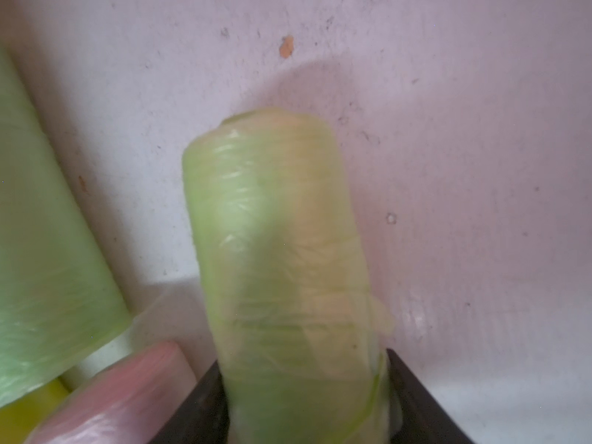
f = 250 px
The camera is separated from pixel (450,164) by 3.7in.
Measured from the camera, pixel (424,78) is 3.6in away.
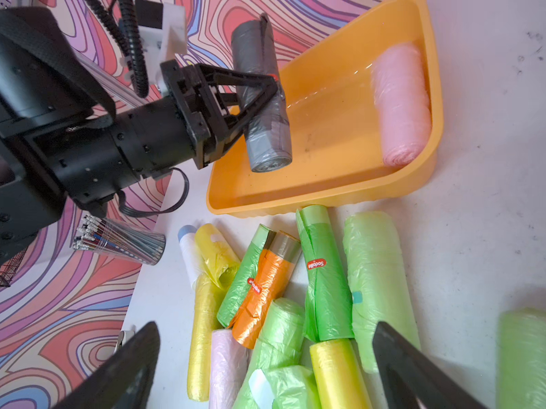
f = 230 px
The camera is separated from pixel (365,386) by 8.7in.
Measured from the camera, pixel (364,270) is 8.9in away.
